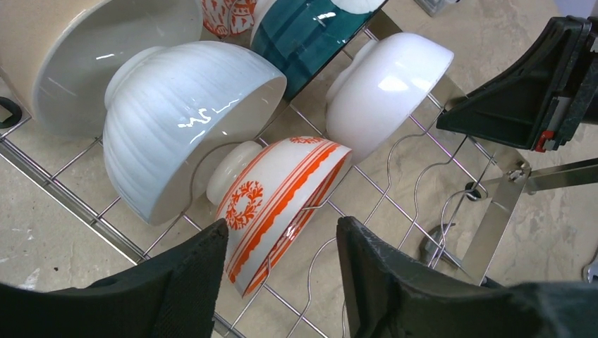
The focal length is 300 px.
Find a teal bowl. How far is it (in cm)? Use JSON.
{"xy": [303, 32], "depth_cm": 18.0}
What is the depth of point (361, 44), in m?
0.352
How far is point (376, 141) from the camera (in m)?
0.200
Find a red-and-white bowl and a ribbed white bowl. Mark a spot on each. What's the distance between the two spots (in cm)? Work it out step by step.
Red-and-white bowl: pixel (282, 190), depth ≈ 14.8 cm
Ribbed white bowl: pixel (176, 120), depth ≈ 13.0 cm
Difference across the image ≈ 5.4 cm
Depth difference = 14.8 − 13.0 = 1.8 cm
Distance = √(difference across the image² + depth difference²) = √(5.4² + 1.8²) = 5.7 cm
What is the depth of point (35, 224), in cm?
22.1
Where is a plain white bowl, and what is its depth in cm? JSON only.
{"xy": [384, 88], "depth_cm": 19.1}
